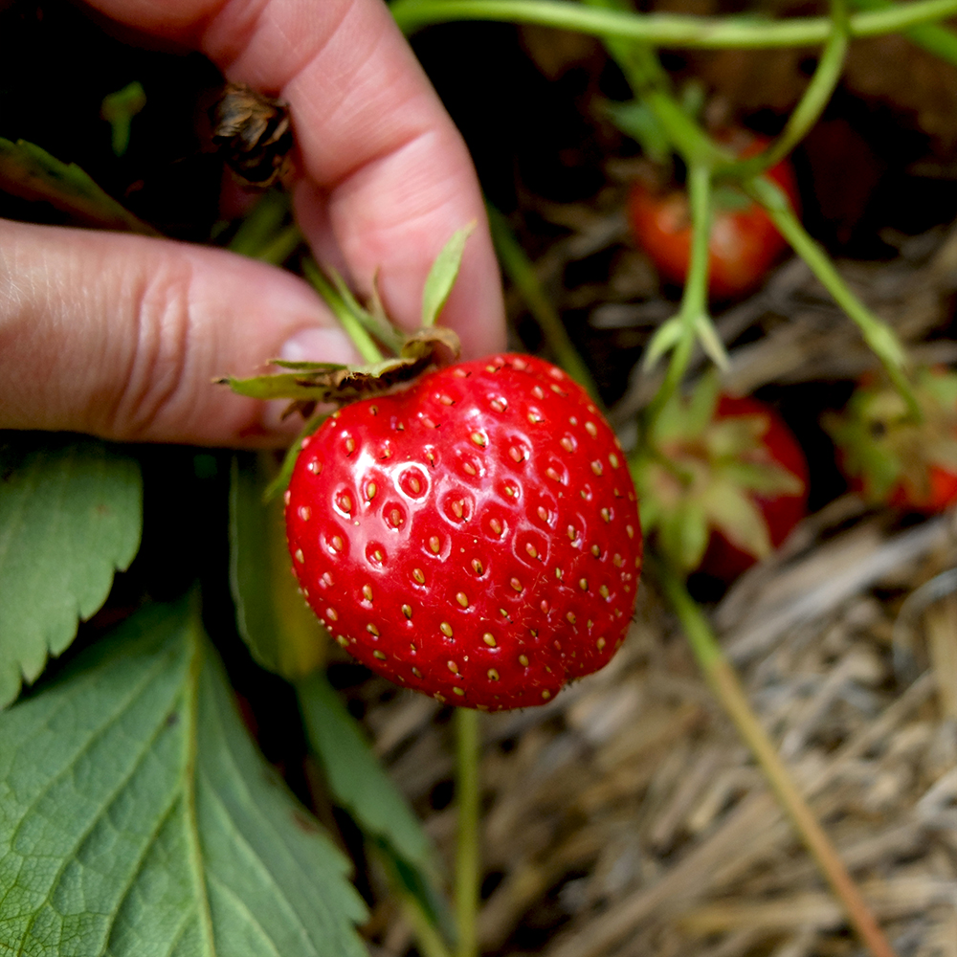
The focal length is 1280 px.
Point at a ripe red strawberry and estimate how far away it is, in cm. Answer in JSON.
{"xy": [470, 533], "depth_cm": 12.5}
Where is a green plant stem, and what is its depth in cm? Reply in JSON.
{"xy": [690, 301], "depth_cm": 15.2}
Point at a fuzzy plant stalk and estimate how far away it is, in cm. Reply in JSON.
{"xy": [837, 288], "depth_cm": 15.6}
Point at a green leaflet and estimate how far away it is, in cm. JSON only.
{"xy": [369, 794], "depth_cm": 15.8}
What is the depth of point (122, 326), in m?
0.131
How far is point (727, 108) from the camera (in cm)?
19.4
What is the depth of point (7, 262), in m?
0.125
